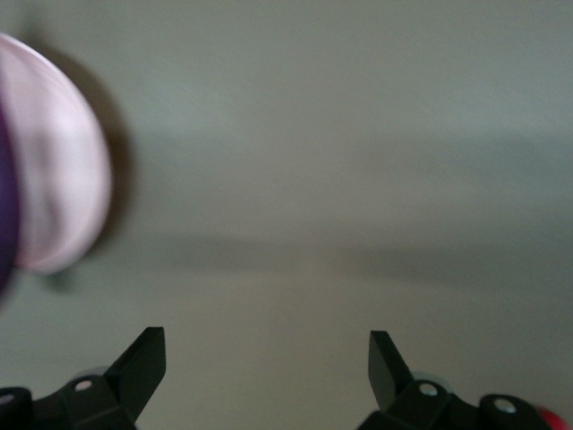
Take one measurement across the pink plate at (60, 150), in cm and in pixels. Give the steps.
True span ≈ 16.4 cm
Edge pixels: (50, 63), (67, 265)
Span in the image = √((67 − 50)² + (265 − 63)²) = 203 px
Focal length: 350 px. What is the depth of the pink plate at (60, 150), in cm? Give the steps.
Distance = focal length × true span / span in the image = 350 × 16.4 / 203 = 28.3 cm
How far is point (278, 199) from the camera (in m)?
0.289
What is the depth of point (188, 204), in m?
0.298
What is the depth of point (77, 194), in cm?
30.0
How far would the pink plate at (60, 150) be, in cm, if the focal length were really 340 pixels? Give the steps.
Distance = focal length × true span / span in the image = 340 × 16.4 / 203 = 27.5 cm
